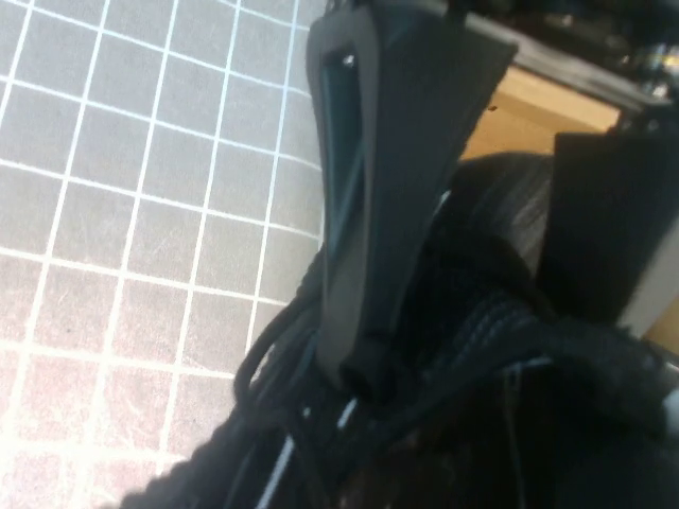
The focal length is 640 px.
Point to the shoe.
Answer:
[477, 351]

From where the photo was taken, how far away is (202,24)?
0.42 metres

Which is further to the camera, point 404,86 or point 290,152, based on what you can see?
point 290,152

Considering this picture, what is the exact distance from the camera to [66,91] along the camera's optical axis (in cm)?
37.1

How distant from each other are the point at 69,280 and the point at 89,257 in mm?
17

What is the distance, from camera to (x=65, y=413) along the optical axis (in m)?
0.34

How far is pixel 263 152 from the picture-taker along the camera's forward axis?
41.5 centimetres

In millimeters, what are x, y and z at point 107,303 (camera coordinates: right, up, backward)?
(-124, -23, -356)

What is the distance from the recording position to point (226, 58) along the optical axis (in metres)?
0.42

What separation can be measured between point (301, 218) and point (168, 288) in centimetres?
9.8

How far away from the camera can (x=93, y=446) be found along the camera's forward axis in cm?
33.8

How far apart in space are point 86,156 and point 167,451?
0.17m

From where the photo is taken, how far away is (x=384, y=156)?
105 mm

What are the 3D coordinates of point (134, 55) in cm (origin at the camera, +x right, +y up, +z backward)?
(-12.0, 12.6, -39.2)

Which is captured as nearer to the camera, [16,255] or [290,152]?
[16,255]

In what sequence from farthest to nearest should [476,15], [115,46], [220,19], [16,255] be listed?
[220,19]
[115,46]
[16,255]
[476,15]

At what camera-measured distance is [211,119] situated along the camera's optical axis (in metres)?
0.41

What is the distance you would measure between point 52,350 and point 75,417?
0.122 ft
